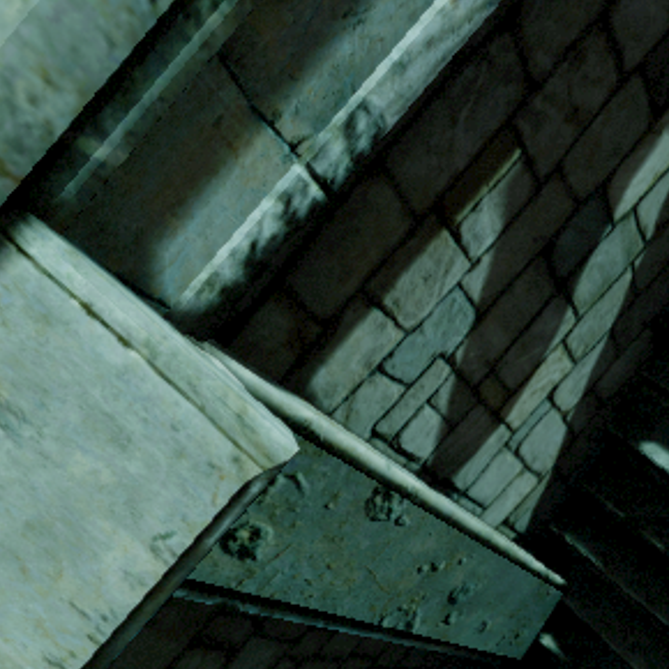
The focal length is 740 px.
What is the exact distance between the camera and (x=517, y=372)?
329 cm

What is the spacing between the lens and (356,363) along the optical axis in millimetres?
2489

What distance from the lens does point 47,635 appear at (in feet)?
3.54

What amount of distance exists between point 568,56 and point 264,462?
5.83ft

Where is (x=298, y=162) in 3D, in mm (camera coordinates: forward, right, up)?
(1501, -81, 358)

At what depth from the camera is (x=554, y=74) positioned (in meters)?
2.30

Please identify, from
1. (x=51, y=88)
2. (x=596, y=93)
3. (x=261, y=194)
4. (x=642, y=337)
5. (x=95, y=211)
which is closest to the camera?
(x=51, y=88)

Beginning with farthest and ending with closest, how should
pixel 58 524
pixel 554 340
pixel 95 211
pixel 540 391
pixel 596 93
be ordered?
pixel 540 391 > pixel 554 340 > pixel 596 93 > pixel 95 211 > pixel 58 524

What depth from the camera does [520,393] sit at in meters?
3.43

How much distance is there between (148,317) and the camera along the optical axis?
1110 millimetres

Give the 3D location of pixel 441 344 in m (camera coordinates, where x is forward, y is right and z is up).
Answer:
(2.77, 0.37, -0.03)

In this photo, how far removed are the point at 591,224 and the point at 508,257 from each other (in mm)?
469

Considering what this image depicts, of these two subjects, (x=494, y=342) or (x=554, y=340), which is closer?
(x=494, y=342)

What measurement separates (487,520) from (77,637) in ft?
10.6

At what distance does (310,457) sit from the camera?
84.5 inches

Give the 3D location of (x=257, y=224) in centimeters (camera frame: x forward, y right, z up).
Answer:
(151, -17, 23)

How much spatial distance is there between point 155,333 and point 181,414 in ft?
0.42

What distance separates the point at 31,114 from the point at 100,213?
1.13 ft

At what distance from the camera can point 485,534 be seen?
11.0 ft

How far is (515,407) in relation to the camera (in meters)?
3.49

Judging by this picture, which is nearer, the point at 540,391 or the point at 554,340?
the point at 554,340

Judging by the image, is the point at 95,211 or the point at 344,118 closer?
the point at 95,211

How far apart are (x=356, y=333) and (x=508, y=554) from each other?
1.80 metres
